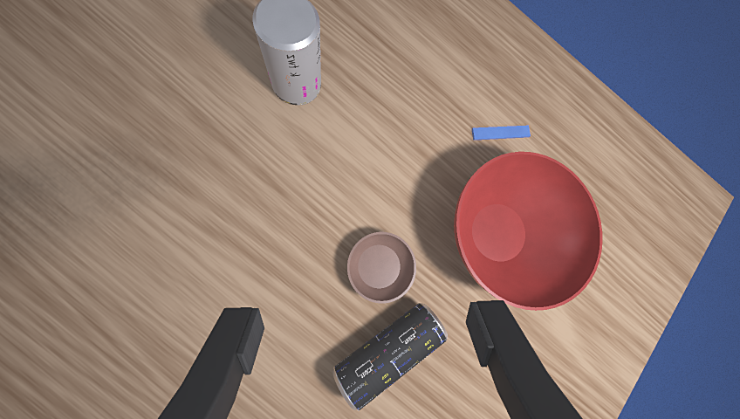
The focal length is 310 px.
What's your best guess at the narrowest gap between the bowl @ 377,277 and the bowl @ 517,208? 5.3 centimetres
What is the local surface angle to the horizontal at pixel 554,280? 57 deg
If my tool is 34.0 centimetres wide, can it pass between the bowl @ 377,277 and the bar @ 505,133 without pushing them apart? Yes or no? no
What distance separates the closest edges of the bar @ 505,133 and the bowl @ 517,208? 6.8 centimetres
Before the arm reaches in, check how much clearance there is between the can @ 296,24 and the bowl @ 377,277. 19.6 centimetres
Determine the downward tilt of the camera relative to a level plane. 78 deg
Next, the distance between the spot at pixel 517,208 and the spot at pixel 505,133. 11.3 centimetres
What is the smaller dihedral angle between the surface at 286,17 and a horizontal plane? 0 deg
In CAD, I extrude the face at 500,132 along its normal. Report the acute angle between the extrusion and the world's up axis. 0 deg
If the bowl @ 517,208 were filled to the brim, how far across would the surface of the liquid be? 18.1 centimetres
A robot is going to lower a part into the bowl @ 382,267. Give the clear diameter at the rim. 8.1 centimetres
